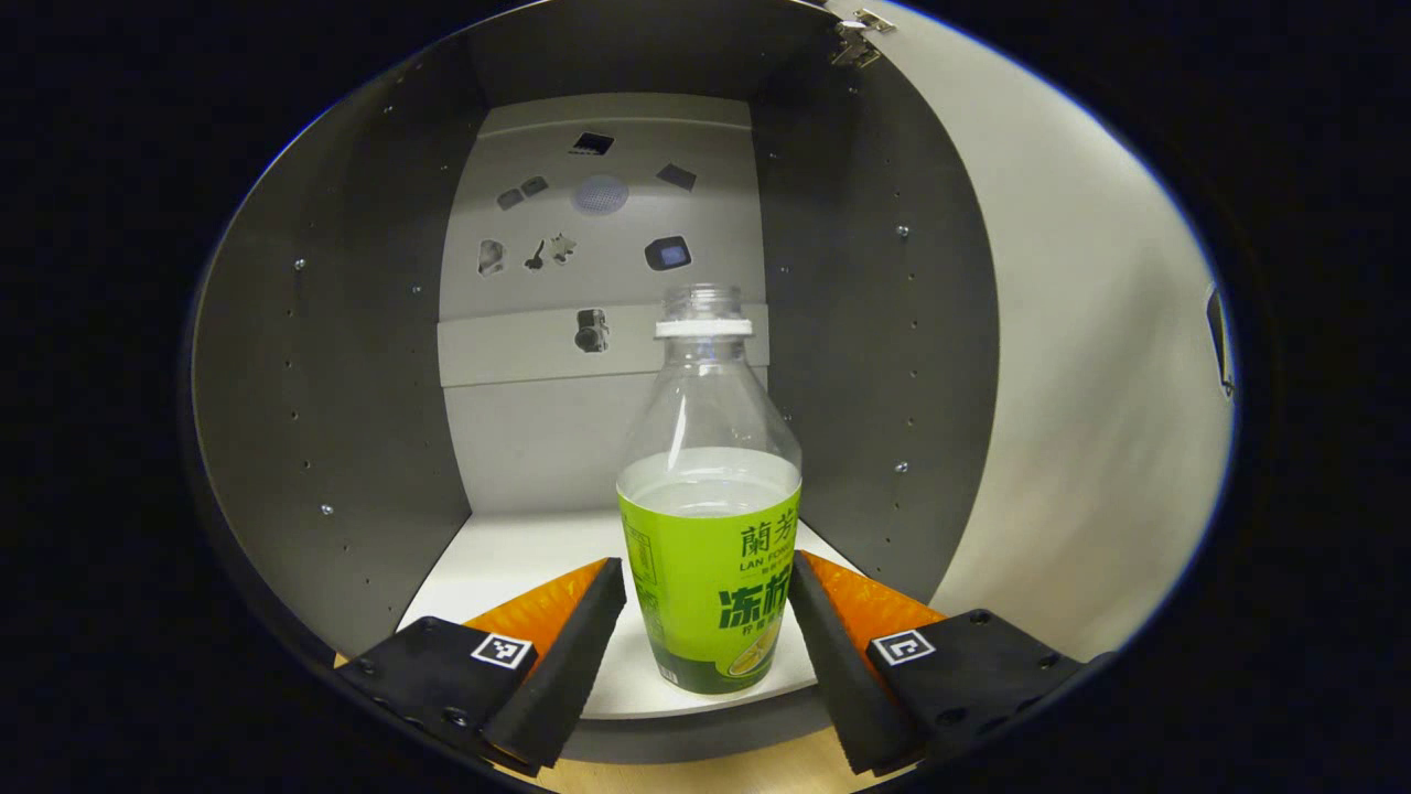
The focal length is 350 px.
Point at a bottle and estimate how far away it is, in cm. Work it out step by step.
Pixel: (712, 461)
Edges: (617, 479), (798, 498)
Size in the image = √((798 − 617)² + (498 − 479)²) = 182 px
Actual size ≈ 5.5 cm
Distance = focal length × actual size ÷ size in the image = 350 × 5.5 ÷ 182 = 10.6 cm
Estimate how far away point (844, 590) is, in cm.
10.3
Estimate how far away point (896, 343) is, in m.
0.188
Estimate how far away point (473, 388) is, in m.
0.293
